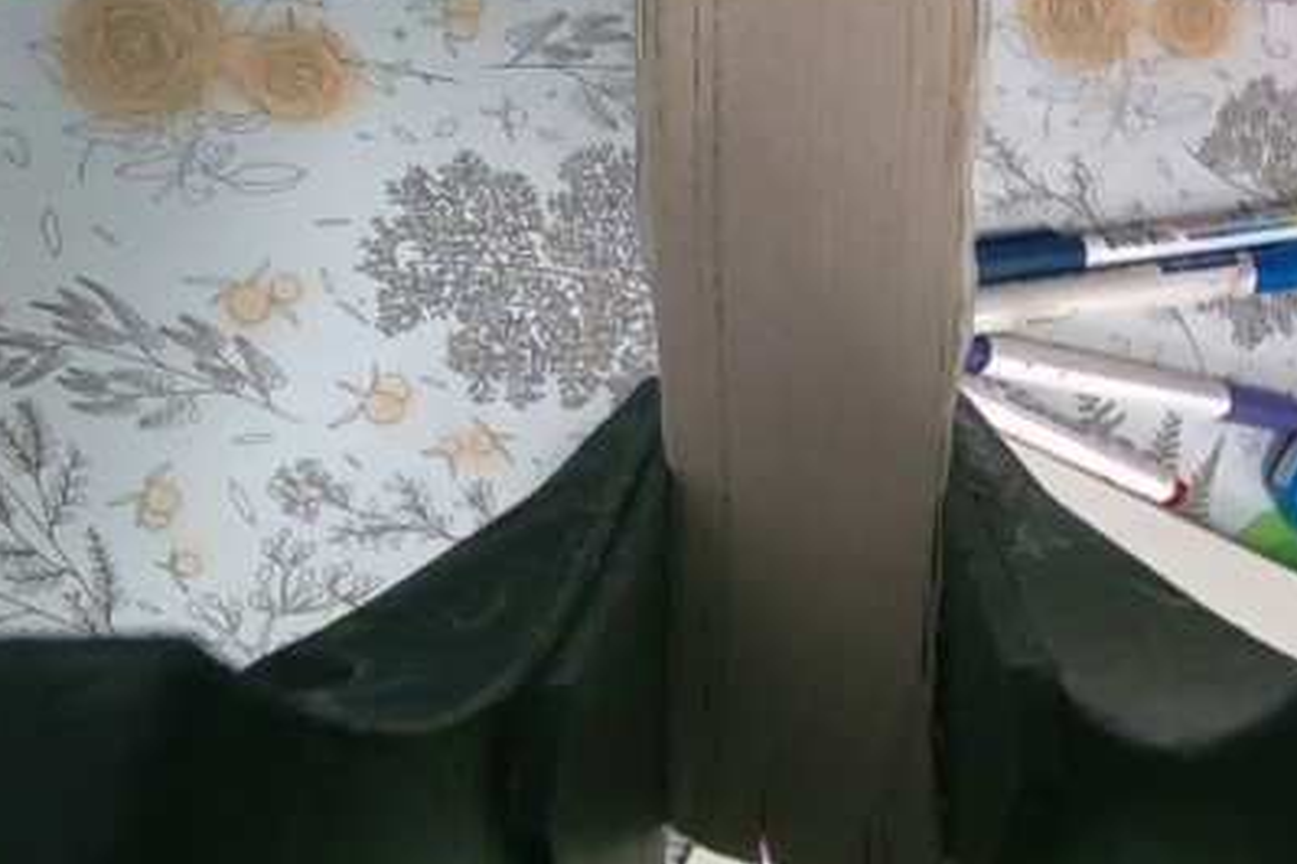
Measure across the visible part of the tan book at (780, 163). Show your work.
Real size ~ 2.5 cm
Endpoints: (644, 157), (970, 172)
Apparent size = sqrt((970 - 644)**2 + (172 - 157)**2) = 326 px
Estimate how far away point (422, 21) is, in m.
0.406
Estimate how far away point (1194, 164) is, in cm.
46.5
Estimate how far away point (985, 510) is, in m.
0.103
